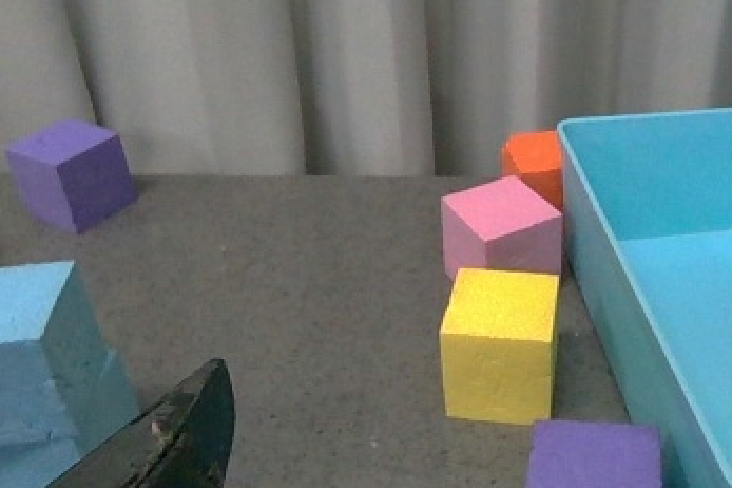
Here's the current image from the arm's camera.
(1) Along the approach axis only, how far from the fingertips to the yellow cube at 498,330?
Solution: 258 millimeters
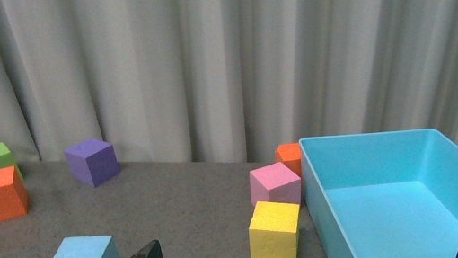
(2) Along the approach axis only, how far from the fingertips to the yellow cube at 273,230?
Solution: 255 millimeters
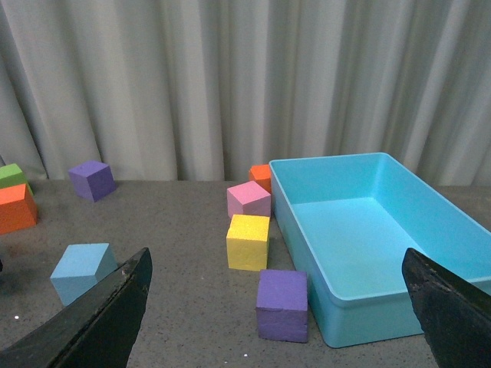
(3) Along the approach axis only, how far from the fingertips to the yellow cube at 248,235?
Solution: 260 millimeters
